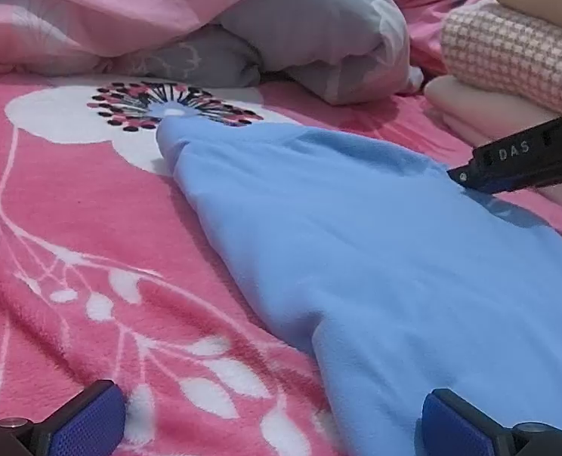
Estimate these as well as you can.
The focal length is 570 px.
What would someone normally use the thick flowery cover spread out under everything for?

Keeping warm in bed

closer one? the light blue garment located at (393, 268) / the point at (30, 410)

point at (30, 410)

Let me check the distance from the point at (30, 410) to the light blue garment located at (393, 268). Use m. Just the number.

0.133

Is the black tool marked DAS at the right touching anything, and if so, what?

Yes, its tip is touching the blue cloth.

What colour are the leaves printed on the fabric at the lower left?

The printed leaves are white.

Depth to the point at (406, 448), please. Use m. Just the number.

0.137

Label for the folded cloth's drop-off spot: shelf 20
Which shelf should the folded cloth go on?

The folded cloth should go on shelf 20.

